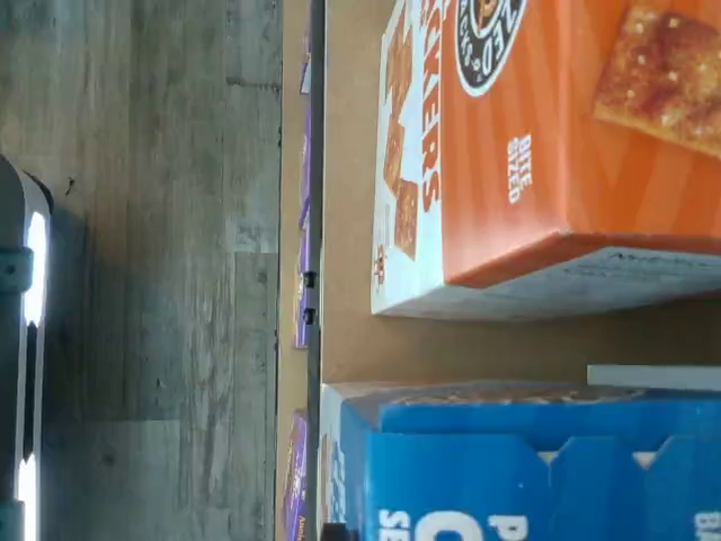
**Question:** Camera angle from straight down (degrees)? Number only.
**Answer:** 8

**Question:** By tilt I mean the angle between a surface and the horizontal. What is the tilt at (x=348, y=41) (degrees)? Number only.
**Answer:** 0

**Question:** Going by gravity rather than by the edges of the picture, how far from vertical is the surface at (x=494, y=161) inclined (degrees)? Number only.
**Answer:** 6

